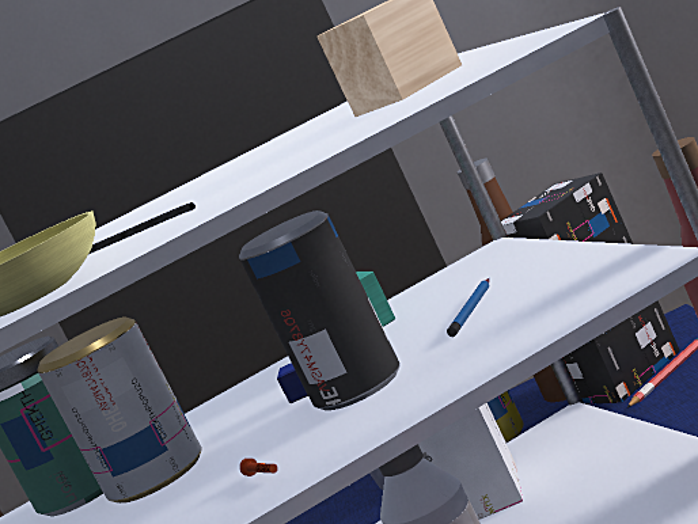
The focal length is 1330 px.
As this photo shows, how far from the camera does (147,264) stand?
731mm

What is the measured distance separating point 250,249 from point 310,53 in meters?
1.490

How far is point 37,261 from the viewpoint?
0.727 meters

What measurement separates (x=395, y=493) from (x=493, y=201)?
0.412 m

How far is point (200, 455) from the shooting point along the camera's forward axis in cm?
93.1

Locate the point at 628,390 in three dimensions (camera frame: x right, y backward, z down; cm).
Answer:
(24.4, -115.9, 11.2)

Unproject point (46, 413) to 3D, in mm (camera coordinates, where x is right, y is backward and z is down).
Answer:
(-212, -931, 106)

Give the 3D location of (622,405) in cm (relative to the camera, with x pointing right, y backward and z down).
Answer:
(23.7, -114.9, 12.4)

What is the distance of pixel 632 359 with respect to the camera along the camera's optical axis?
1167 mm

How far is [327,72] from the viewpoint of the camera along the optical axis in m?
2.323

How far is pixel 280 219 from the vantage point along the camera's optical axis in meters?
2.357

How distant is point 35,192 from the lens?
2.316 meters

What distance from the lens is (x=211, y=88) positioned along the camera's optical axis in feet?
7.583

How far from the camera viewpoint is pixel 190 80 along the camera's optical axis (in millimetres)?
2306
